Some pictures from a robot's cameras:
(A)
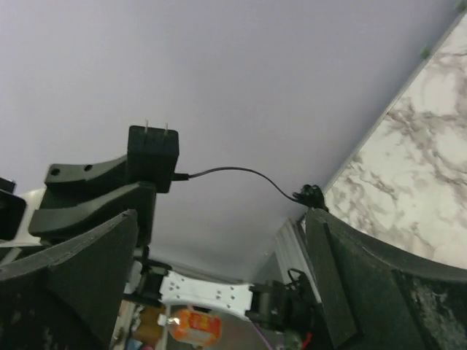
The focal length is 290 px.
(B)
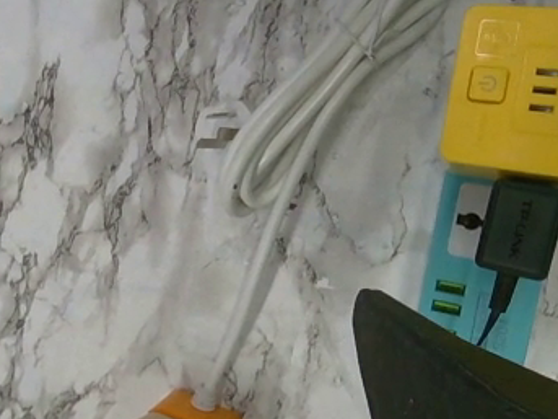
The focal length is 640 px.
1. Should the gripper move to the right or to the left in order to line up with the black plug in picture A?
left
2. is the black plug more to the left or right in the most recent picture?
right
